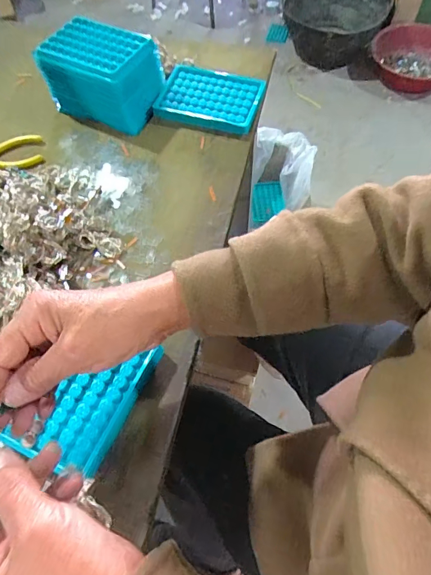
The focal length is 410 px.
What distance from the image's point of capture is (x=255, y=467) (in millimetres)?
431

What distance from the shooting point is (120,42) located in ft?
1.648

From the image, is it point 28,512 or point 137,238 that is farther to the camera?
point 137,238

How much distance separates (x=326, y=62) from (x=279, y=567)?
1796mm

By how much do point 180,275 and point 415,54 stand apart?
1878mm

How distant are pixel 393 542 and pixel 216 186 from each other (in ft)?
1.293

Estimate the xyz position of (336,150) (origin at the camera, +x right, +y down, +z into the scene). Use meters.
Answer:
(0.457, -0.519, 1.548)

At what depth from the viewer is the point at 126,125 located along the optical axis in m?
0.525

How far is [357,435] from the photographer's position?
0.244m

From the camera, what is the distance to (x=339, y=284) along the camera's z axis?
28.9cm

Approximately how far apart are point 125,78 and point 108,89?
0.080 feet

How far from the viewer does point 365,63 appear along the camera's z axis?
164.7cm

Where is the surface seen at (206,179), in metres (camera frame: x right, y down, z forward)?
(-0.011, -0.132, 0.497)

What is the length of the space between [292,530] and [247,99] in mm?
502

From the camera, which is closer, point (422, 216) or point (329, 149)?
point (422, 216)

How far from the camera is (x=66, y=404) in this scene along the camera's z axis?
1.145ft

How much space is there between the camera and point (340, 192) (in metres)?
1.527

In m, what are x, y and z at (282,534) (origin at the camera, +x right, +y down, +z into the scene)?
(0.065, 0.238, 0.394)

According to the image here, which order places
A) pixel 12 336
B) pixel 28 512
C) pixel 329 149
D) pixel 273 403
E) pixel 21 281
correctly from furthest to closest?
pixel 329 149, pixel 273 403, pixel 21 281, pixel 12 336, pixel 28 512

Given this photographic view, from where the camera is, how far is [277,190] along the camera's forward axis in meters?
1.146

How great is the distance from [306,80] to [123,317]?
184.6cm

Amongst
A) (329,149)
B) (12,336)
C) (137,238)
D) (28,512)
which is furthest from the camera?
(329,149)

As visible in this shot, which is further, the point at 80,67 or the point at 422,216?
the point at 80,67
